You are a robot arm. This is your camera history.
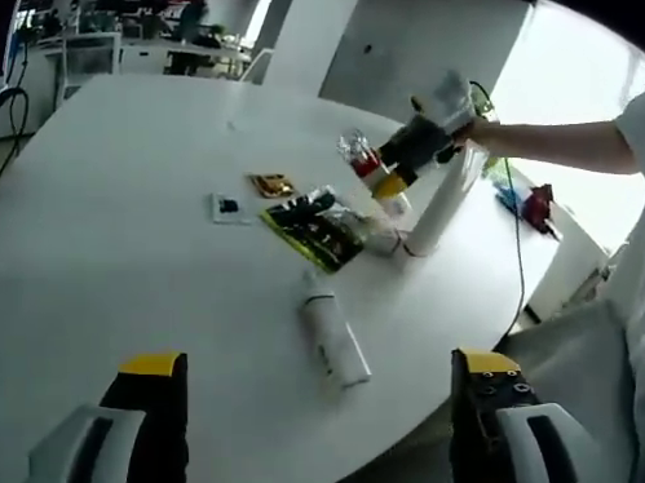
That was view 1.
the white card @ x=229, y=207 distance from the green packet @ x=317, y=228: 4.6 in.
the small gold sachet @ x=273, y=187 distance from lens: 15.7 in.
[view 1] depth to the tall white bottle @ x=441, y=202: 11.5 in.
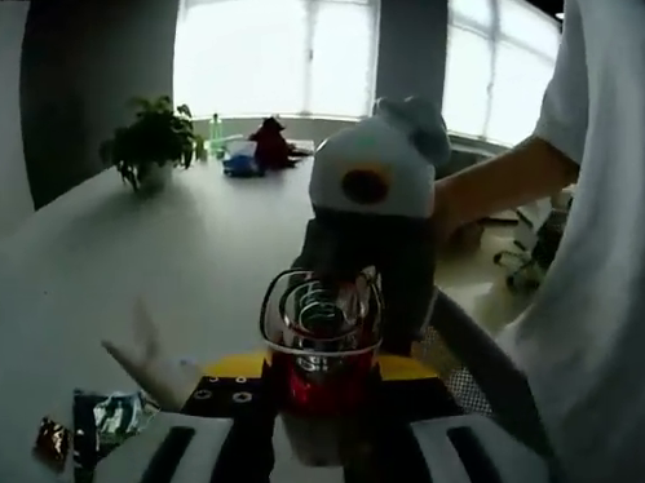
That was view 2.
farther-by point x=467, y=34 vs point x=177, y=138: 40.2 in.
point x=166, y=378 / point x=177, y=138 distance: 33.1 in.
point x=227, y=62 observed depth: 75.8 in.
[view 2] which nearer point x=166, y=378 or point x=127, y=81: Point x=166, y=378.
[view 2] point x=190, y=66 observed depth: 74.3 in.
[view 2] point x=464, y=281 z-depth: 72.5 in.
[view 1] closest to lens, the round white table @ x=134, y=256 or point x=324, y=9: The round white table @ x=134, y=256.
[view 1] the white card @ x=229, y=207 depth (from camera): 12.9 in.
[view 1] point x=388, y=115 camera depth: 117.6 in.
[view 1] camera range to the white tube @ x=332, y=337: 8.4 in.
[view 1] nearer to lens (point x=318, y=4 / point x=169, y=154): Point x=169, y=154.
